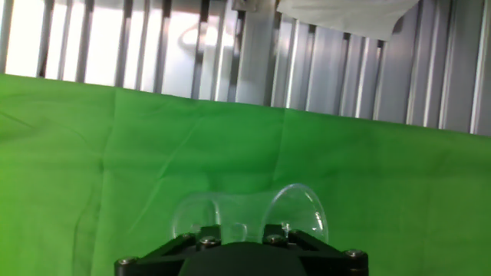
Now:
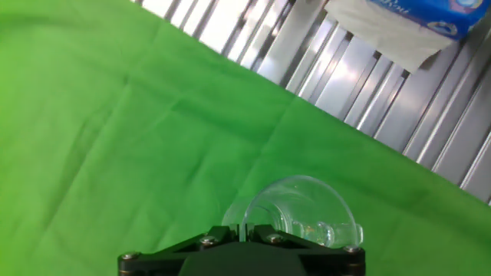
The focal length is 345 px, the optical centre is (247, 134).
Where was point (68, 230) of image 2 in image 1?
out of view
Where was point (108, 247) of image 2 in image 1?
out of view
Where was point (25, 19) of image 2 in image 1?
out of view
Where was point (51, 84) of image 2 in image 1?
out of view
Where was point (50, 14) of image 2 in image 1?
out of view
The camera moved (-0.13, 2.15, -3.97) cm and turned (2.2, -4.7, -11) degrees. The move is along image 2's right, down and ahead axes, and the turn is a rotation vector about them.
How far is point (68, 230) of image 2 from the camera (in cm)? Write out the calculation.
Same point in image 1: out of view, so can't triangulate
Depth ≈ 41.0 cm
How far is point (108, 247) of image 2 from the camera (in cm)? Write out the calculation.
Same point in image 1: out of view, so can't triangulate
Depth ≈ 40.9 cm
